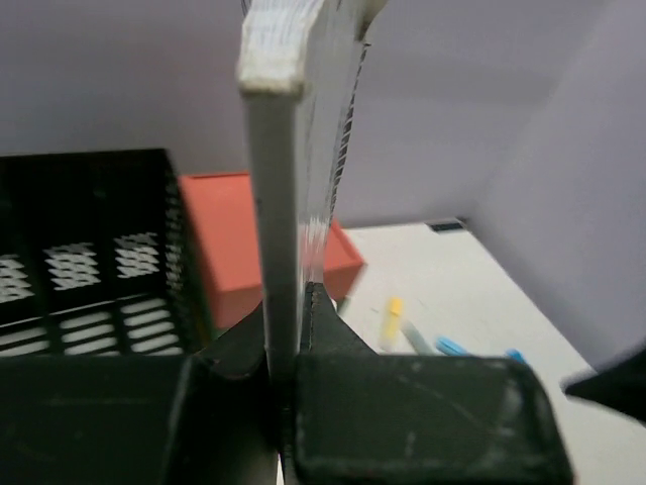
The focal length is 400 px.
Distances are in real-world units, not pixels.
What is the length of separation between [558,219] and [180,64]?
81.9 centimetres

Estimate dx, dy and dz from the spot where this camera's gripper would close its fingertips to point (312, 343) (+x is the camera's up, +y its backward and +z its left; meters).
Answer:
(-0.005, 0.061, -0.005)

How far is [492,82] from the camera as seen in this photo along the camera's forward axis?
74.8 centimetres

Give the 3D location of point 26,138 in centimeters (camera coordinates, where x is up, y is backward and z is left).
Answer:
(14.3, -52.2, 38.4)

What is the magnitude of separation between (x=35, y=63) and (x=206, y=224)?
10.94 inches

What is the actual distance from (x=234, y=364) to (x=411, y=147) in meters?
0.78

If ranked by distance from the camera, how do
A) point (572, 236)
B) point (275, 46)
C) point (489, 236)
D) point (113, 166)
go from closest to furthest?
point (275, 46)
point (113, 166)
point (572, 236)
point (489, 236)

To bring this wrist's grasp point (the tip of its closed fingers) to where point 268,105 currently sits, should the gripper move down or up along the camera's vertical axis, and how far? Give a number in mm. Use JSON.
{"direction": "up", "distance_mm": 34}

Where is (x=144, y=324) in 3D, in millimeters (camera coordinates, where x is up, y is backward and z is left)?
(-119, -600, 260)

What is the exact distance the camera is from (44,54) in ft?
1.52

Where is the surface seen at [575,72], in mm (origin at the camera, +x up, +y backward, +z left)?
(356, -801, -533)

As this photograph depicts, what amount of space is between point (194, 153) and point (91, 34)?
0.21m

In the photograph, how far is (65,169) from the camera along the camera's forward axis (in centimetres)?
42.8

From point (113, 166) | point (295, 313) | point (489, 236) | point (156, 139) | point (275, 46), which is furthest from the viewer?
point (489, 236)

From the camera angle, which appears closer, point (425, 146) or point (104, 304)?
point (104, 304)

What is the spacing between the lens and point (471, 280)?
873 mm

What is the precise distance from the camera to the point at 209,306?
474 millimetres

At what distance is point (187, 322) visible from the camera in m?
0.61

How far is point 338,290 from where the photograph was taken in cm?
51.7

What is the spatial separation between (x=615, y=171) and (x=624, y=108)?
116 mm

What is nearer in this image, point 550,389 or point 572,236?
point 550,389

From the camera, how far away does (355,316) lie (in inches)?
28.33

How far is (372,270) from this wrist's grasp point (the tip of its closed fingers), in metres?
0.68

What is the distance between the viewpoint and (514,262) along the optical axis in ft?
3.22

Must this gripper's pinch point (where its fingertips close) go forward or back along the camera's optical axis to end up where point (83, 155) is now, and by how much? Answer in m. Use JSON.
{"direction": "forward", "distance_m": 0.278}

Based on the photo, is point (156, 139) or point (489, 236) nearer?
point (156, 139)

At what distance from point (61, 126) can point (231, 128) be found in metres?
0.23
